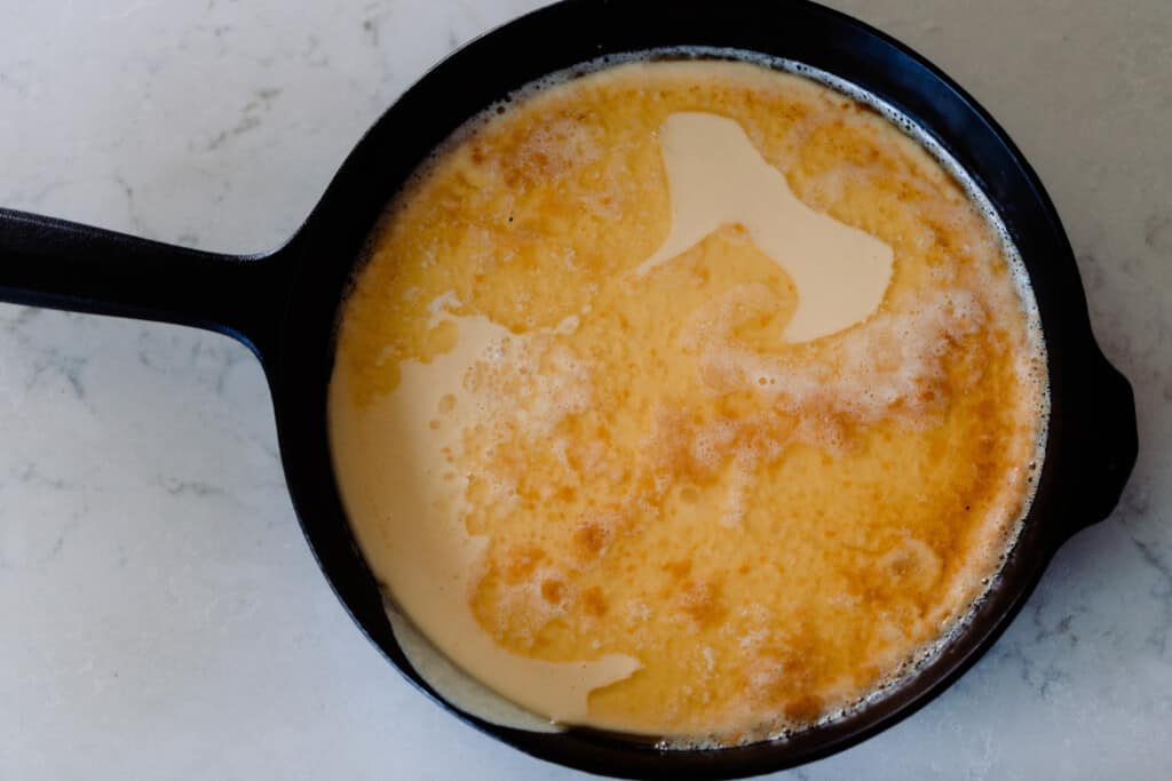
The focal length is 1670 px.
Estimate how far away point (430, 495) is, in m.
0.563
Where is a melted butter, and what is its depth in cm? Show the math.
Pixel: (681, 407)
Edges: (353, 525), (1010, 285)
Apparent size = sqrt((1010 - 353)^2 + (525 - 285)^2) = 699 px
True size ≈ 23.4 cm
Depth = focal length * true size / apparent size = 1670 * 23.4 / 699 = 55.9 cm
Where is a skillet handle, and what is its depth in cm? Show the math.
Pixel: (1105, 440)
Edges: (1097, 344), (1097, 523)
Apparent size = 523 - 344 = 179 px
True size ≈ 5.7 cm
Depth = focal length * true size / apparent size = 1670 * 5.7 / 179 = 53.2 cm
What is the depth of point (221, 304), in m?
0.532
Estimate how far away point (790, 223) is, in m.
0.562
